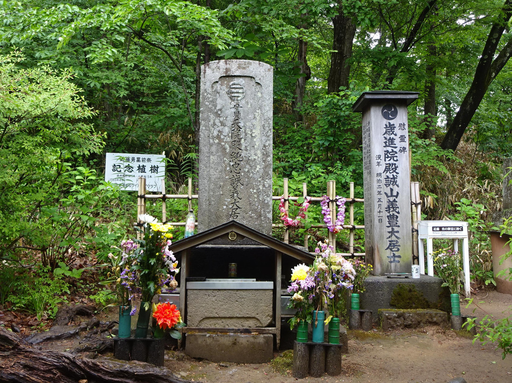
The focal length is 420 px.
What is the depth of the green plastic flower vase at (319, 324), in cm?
355.3
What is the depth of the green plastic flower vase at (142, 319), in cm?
354.7
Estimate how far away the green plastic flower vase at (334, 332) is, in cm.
361.9
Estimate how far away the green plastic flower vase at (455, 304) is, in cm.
523.0
